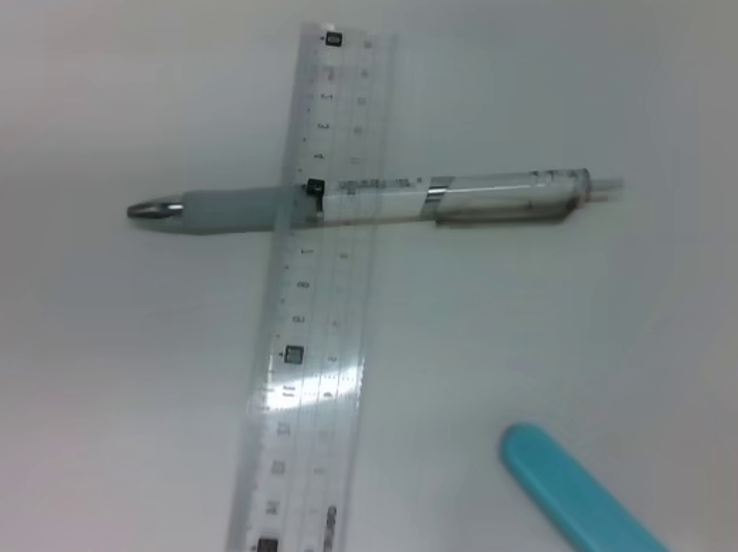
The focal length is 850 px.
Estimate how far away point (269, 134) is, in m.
0.27
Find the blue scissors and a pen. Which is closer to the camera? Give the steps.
Blue scissors: pixel (583, 511), depth ~ 22.4 cm
Pen: pixel (386, 196), depth ~ 25.8 cm
Compare the depths: 22.4 < 25.8
Answer: blue scissors
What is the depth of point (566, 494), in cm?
22.6
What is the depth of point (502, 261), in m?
0.26
